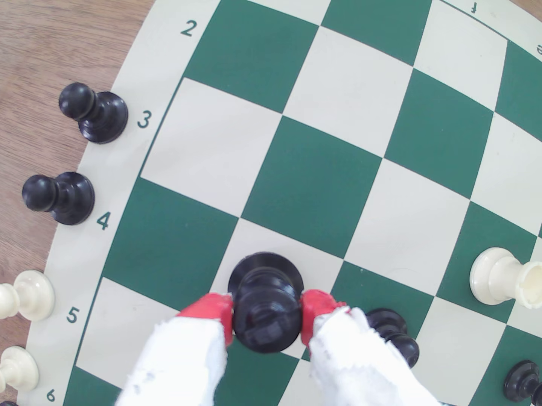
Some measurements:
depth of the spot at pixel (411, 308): 0.151 m.
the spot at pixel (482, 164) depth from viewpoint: 0.154 m.
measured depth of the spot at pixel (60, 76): 0.151 m.
